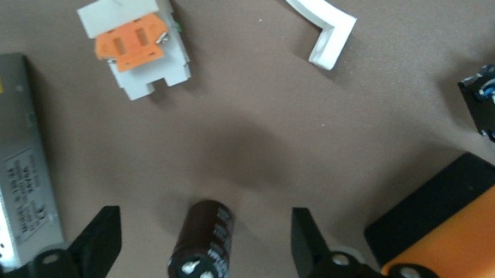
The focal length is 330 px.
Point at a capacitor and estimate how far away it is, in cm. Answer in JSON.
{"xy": [200, 259], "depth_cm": 14.7}
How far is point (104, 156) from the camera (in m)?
0.192
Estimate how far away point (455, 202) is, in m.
0.158
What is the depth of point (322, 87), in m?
0.172
